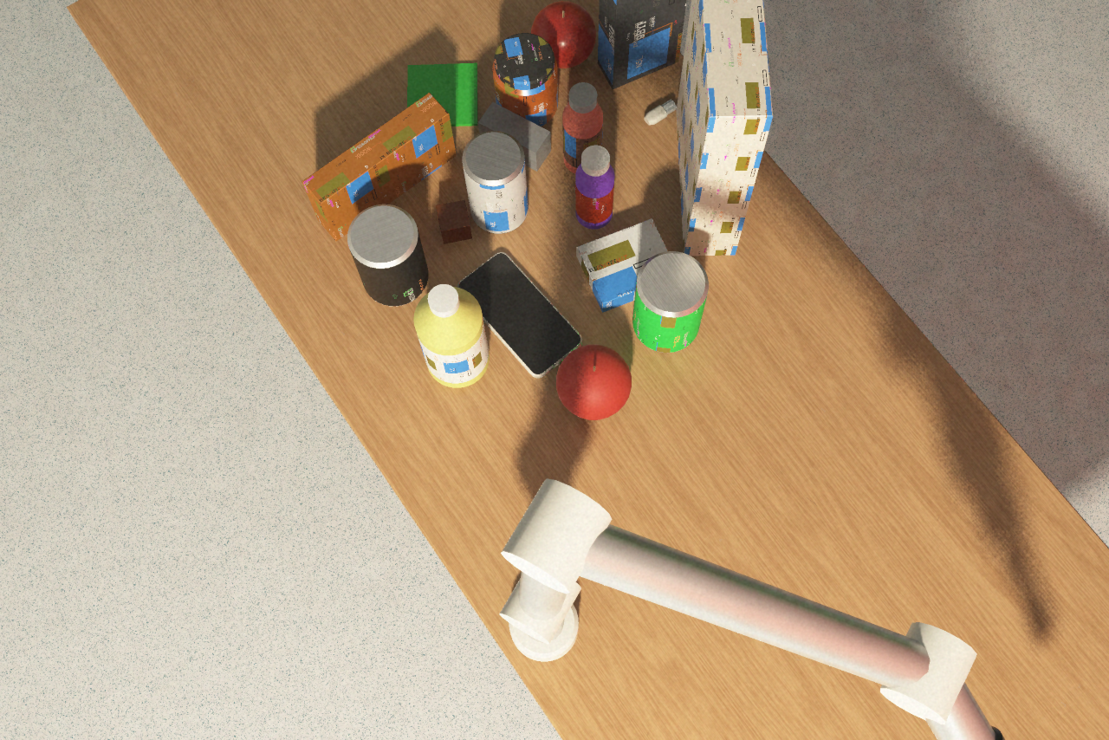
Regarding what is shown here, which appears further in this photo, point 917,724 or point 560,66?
point 560,66

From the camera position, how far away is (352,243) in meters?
1.341

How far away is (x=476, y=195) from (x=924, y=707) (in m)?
0.709

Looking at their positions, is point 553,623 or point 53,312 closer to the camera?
point 553,623

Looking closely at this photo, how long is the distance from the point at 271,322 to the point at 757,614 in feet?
4.603

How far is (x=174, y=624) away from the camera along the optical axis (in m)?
1.972

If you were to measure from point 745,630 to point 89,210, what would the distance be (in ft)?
5.482

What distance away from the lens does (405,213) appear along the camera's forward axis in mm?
1353

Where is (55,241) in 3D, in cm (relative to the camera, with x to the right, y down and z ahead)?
(-84.9, -21.9, 219.7)

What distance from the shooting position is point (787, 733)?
1273 mm

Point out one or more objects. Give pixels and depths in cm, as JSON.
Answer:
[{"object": "can", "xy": [388, 255], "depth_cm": 133.6}, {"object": "cube", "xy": [454, 222], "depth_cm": 143.3}]

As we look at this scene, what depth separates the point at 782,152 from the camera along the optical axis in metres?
2.233

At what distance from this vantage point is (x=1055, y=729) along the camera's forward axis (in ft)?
4.168

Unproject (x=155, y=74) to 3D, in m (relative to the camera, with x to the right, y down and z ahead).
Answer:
(-0.477, -0.354, 1.543)

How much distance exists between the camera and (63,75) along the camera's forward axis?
2308 mm

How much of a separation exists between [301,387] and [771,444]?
971mm

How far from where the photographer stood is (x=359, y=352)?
141.8 cm
